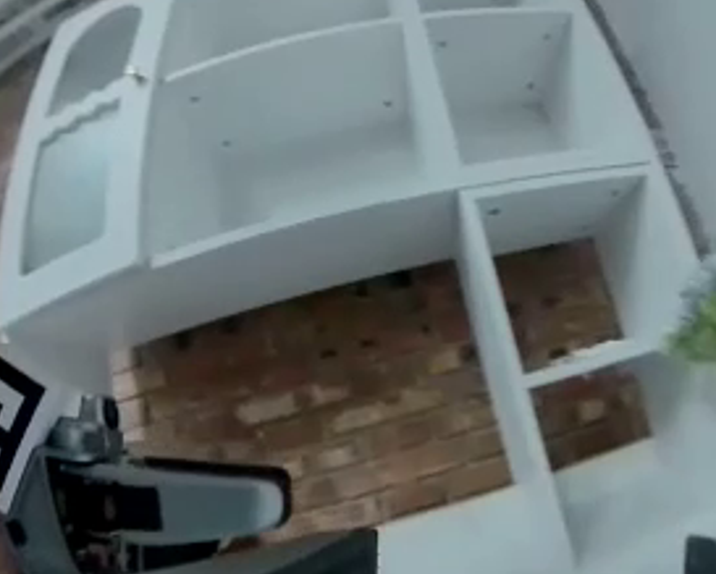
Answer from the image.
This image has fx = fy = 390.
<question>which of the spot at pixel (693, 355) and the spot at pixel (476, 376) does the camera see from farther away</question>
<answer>spot at pixel (476, 376)</answer>
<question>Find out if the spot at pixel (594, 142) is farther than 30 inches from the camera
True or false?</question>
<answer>False</answer>
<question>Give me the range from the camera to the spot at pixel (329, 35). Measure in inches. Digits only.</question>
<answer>24.2</answer>
